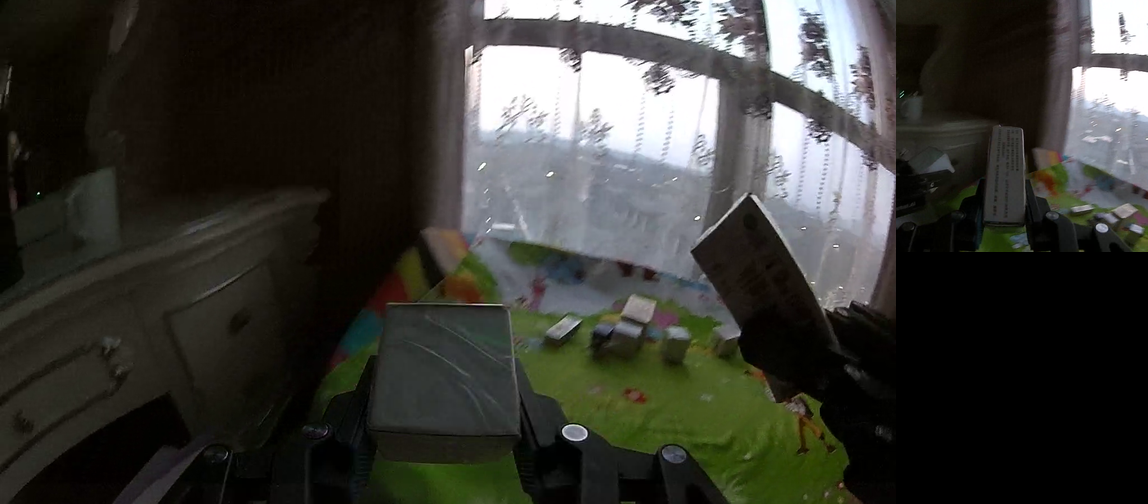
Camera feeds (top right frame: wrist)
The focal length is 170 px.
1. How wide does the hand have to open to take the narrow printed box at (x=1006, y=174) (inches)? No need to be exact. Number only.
1
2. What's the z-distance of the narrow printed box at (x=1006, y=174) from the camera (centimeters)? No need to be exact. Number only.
10
